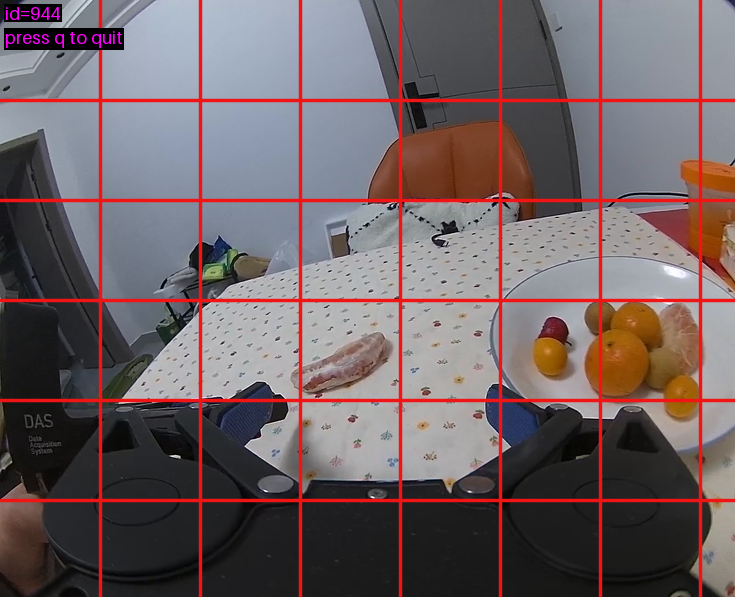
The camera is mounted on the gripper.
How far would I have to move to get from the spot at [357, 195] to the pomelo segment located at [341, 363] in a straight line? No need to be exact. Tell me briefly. 153 centimetres or so.
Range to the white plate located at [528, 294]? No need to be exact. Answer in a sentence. I'd say 25 centimetres.
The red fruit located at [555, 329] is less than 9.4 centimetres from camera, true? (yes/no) no
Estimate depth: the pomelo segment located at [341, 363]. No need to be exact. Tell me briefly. Depth: 27 centimetres.
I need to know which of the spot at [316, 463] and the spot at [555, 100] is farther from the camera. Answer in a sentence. The spot at [555, 100] is farther.
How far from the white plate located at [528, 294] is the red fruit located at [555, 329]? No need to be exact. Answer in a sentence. They're about 4 centimetres apart.
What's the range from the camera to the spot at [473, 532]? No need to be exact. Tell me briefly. 4 centimetres or so.
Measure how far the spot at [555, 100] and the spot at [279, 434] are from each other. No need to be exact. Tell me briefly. Somewhere around 179 centimetres.
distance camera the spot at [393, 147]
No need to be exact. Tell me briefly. Roughly 94 centimetres from the viewpoint.
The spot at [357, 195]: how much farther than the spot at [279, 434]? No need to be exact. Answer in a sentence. Depth difference is 144 centimetres.
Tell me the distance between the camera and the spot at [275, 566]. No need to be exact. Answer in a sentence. It's 4 centimetres away.
